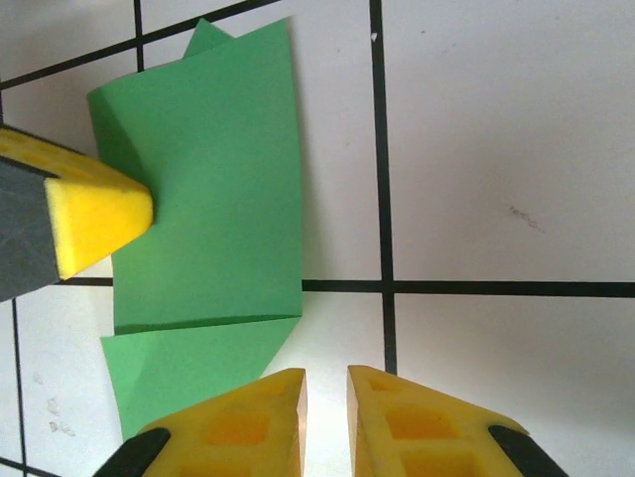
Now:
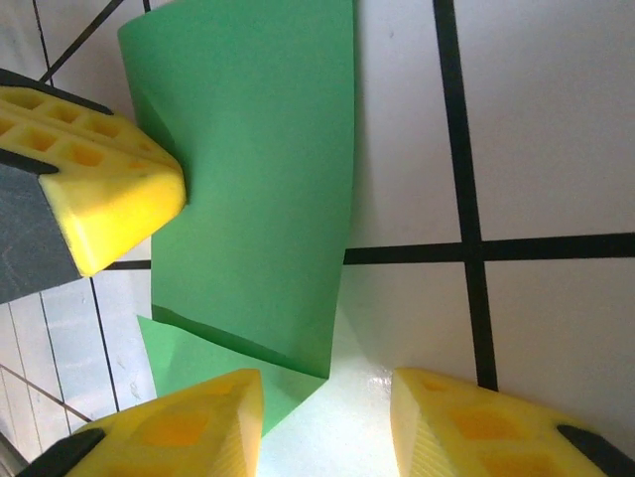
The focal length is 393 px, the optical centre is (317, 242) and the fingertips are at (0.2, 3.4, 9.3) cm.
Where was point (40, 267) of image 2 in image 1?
[19, 270]
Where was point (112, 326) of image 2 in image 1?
[33, 343]
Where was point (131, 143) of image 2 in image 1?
[105, 172]
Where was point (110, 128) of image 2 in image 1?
[86, 161]
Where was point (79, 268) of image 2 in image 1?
[60, 270]
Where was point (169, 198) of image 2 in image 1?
[142, 215]
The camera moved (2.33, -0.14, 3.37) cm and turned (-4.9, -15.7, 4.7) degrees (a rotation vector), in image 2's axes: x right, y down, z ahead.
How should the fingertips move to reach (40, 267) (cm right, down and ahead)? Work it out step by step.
Match in image 1: (19, 270)
Lens distortion: small
With the camera's turn undone = (19, 270) rotated by (4.9, 15.7, -4.7) degrees = (165, 251)
Shift in x = 165 - 40 = 125 px
Pixels from centre = 165 - 317 = -152 px
Depth = (focal length * move right - pixels from centre * move ahead) / shift = (393 * 2.33 - (-152) * 3.37) / 125 = (915.69 - (-512.24)) / 125 = 1427.93 / 125 = 11.4 cm
Right of the camera = (x - centre x) * depth / focal length = (40 - 317) * 11.4 / 393 = -8.0 cm
Down from the camera = (y - centre y) * depth / focal length = (267 - 242) * 11.4 / 393 = 0.7 cm
Offset = (right, down, depth) - fingertips = (-8.0, 0.7, 11.4) - (0.2, 3.4, 9.3) = (-8.2, -2.7, 2.1) cm
Between the fingers? no
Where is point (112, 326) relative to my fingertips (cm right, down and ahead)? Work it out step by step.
Match in image 1: (33, 343)
Lens distortion: small
With the camera's turn undone = (33, 343) rotated by (4.9, 15.7, -4.7) degrees = (182, 312)
Shift in x = 182 - 112 = 70 px
Pixels from centre = 182 - 317 = -135 px
Depth = (focal length * move right - pixels from centre * move ahead) / shift = (393 * 2.33 - (-135) * 3.37) / 70 = (915.69 - (-454.95)) / 70 = 1370.64 / 70 = 19.6 cm
Right of the camera = (x - centre x) * depth / focal length = (112 - 317) * 19.6 / 393 = -10.2 cm
Down from the camera = (y - centre y) * depth / focal length = (326 - 242) * 19.6 / 393 = 4.2 cm
Offset = (right, down, depth) - fingertips = (-10.2, 4.2, 19.6) - (0.2, 3.4, 9.3) = (-10.4, 0.8, 10.3) cm
Between the fingers? no
